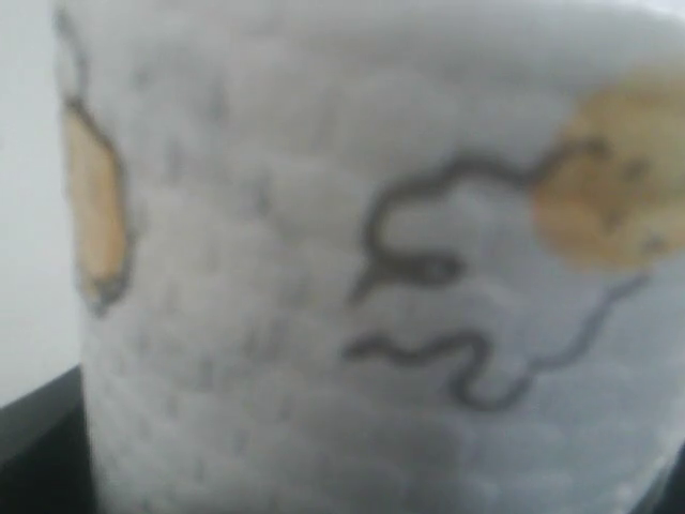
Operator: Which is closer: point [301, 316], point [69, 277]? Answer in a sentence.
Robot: I'd say point [301, 316].
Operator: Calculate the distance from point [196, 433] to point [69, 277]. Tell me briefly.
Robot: About 0.303 metres.
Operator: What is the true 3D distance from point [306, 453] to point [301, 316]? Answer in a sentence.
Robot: It comes to 0.016 metres.
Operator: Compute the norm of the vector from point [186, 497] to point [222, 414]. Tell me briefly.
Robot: approx 0.009 metres
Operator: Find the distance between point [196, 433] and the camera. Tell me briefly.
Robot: Approximately 0.059 metres.
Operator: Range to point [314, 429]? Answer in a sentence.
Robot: It's roughly 0.057 metres from the lens.
